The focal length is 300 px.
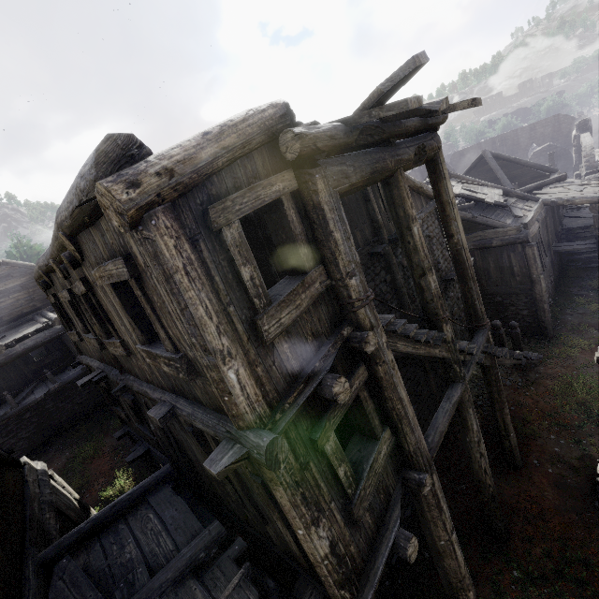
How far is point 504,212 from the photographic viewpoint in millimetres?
14805

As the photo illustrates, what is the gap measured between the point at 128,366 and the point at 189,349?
11.5 feet

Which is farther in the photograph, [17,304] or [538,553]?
[17,304]

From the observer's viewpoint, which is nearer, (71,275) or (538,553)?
(71,275)

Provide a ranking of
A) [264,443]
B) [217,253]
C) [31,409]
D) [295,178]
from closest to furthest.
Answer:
[264,443], [217,253], [295,178], [31,409]

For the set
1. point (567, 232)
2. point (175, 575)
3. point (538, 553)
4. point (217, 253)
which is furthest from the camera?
point (567, 232)

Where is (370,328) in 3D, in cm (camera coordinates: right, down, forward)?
(102, 41, 434)

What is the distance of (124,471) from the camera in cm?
1211

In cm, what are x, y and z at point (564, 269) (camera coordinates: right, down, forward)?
(1672, -192, 1888)

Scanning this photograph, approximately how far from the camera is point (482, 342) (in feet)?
25.4

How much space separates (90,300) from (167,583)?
452 cm

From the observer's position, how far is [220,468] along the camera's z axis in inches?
114

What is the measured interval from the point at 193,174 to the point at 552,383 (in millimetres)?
15085

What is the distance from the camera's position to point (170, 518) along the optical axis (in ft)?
17.0

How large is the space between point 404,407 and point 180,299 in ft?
12.6

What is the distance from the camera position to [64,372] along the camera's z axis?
15391mm

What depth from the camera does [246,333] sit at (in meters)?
3.16

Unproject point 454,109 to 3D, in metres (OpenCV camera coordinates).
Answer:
(2.87, -3.52, 5.54)

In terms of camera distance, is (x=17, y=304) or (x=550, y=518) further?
(x=17, y=304)

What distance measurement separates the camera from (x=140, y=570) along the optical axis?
4262 millimetres

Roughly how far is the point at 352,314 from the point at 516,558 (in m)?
8.52

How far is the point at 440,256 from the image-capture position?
11906 mm

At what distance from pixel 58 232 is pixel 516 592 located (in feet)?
38.4
